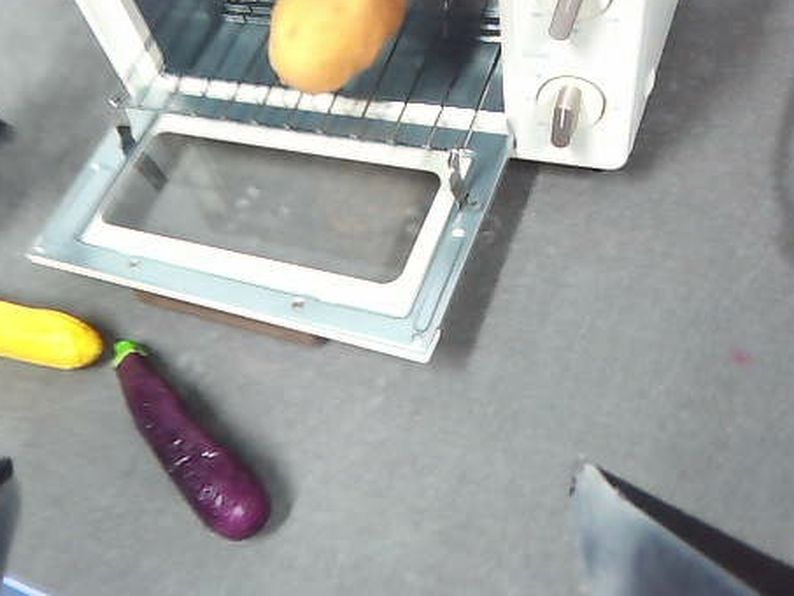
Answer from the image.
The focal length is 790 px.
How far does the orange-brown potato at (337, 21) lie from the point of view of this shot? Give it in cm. Around 43.9 cm.
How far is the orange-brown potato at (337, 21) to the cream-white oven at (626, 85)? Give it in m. I'd say 0.158 m.
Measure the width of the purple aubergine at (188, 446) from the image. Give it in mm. Around 33 mm across.
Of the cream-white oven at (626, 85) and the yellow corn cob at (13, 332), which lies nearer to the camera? The cream-white oven.
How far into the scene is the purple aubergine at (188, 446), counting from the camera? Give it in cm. That's 44.0 cm.
